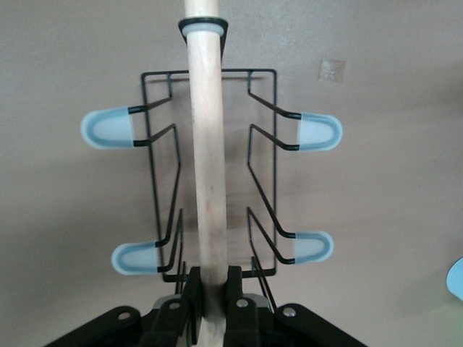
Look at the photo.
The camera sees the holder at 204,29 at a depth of 11 cm.
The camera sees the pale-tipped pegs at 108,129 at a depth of 14 cm.
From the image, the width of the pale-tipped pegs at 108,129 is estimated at 2 cm.
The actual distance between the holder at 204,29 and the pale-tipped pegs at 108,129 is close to 7 cm.
